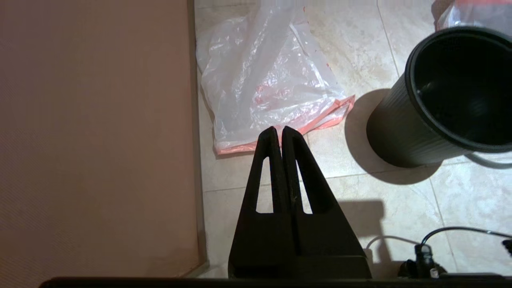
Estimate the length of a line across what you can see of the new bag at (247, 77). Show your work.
Actual span ≈ 37.2 cm
Edges: (204, 92), (322, 54)
Apparent span = sqrt((322 - 204)^2 + (92 - 54)^2) = 124 px
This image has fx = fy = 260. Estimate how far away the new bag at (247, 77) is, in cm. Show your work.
Distance = focal length * actual span / apparent span = 260 * 37.2 / 124 = 78.0 cm
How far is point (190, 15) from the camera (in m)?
0.768
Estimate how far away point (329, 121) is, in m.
0.740
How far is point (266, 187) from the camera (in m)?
0.693
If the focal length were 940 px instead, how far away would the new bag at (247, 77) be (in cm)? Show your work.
Distance = focal length * actual span / apparent span = 940 * 37.2 / 124 = 282.0 cm
